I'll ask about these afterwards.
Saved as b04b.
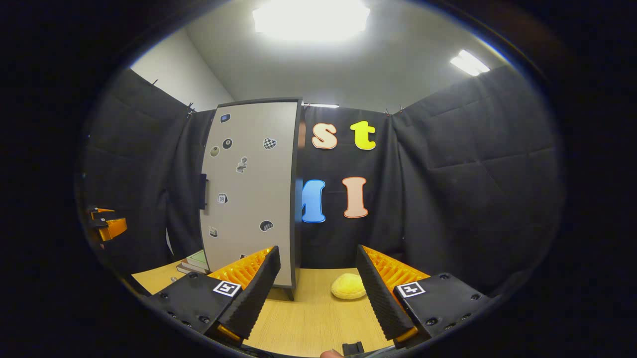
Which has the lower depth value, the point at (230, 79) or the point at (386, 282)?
point at (386, 282)
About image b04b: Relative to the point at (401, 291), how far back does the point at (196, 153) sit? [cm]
64.7
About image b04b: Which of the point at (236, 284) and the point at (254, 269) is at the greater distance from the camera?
point at (254, 269)
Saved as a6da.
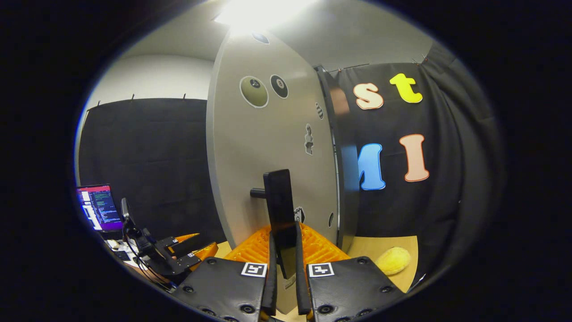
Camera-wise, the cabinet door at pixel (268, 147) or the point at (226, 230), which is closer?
point at (226, 230)
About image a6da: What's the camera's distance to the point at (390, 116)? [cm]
60.2
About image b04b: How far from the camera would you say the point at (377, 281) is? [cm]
8.0
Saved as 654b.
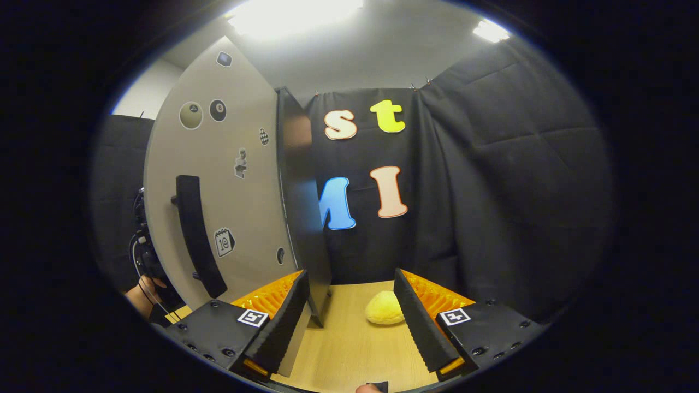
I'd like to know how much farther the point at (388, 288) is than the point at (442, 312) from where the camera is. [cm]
68.2
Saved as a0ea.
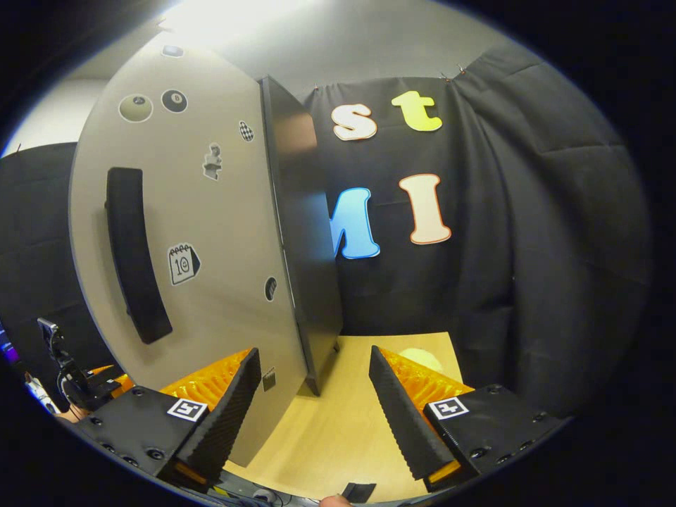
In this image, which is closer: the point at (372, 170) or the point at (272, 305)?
point at (272, 305)
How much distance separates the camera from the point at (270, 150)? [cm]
40.5
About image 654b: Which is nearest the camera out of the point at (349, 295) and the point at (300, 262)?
point at (300, 262)
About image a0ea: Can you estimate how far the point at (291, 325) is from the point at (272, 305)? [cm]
8.8
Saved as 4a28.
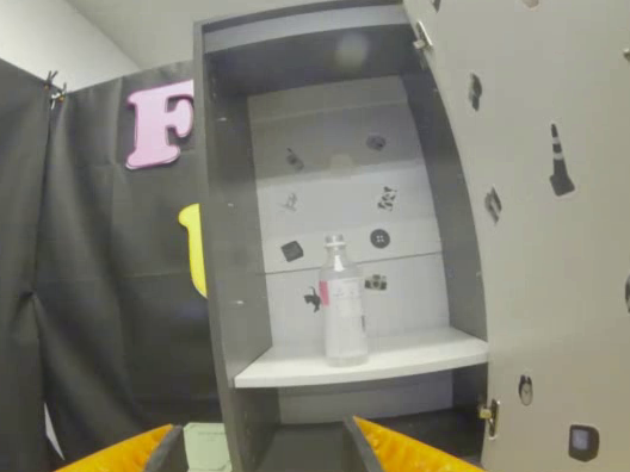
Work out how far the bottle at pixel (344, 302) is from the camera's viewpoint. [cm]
51.0
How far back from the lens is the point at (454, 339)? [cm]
58.2
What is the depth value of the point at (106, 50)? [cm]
218.7
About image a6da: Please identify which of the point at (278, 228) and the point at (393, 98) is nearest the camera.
point at (278, 228)
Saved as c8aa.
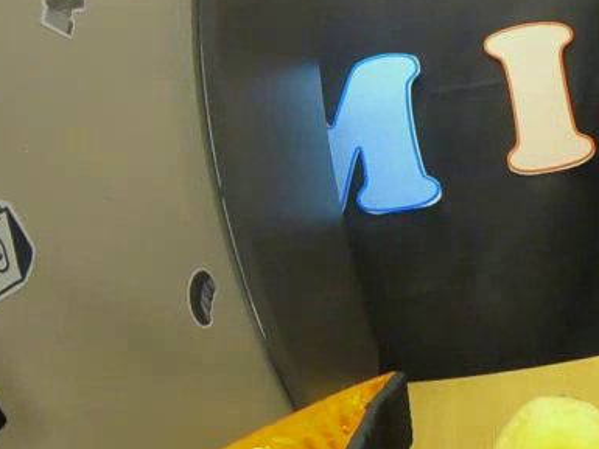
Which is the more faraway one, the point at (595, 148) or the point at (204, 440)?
point at (595, 148)
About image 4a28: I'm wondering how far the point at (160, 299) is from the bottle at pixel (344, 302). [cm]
66.9
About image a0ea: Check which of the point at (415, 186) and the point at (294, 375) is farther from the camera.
point at (415, 186)
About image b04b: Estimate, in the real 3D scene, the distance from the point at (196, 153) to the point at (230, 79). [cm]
219.4
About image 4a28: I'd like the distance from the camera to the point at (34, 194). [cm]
104.8
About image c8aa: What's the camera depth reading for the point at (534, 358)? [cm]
86.5
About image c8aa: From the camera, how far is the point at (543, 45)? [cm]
78.0
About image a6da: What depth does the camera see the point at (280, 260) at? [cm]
9.7
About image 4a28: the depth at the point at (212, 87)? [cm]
58.6
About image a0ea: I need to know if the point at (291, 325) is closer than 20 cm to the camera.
nope
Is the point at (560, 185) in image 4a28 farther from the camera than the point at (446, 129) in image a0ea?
nope
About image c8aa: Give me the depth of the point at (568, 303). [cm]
83.1
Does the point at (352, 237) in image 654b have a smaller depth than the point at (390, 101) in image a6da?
nope
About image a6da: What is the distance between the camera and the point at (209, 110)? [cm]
10.2
